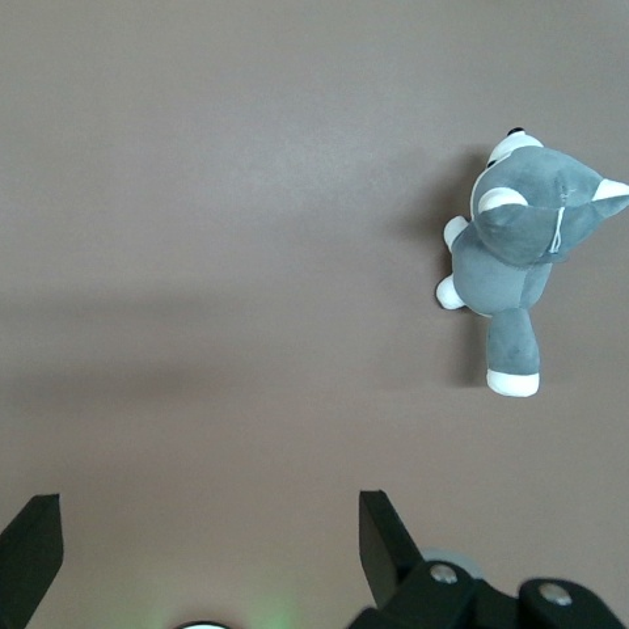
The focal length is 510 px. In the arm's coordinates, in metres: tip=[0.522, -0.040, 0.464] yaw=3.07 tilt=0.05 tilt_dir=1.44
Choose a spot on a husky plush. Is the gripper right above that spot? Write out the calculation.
Husky plush: at (539, 202)
Going straight down, the gripper lands at: (232, 301)
Gap right in the image ≈ 0.282 m
Gap up in the image ≈ 0.109 m
Image right, in the arm's axes = (cos(yaw), sin(yaw)) = (cos(3.07), sin(3.07)) = (-0.997, 0.072)
Image up, in the arm's axes = (-sin(yaw), cos(yaw)) = (-0.072, -0.997)
Move = gap right × image right + gap up × image up = 0.282 × (-0.997, 0.072) + 0.109 × (-0.072, -0.997) = (-0.289, -0.088) m
Target = tip + move = (0.522, -0.040) + (-0.289, -0.088) = (0.233, -0.128) m
Distance to move = √((-0.289)² + (-0.088)²) = 0.302 m
Lined up (within 0.02 m)? 0.302 ≥ 0.02, so no
